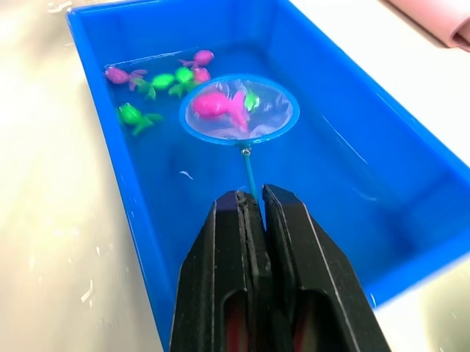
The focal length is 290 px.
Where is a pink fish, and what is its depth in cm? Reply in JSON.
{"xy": [211, 105], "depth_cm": 19.4}
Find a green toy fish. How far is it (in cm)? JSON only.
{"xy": [131, 116], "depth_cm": 25.3}
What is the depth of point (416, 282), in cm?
14.4
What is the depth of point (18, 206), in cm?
23.5
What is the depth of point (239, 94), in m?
0.199
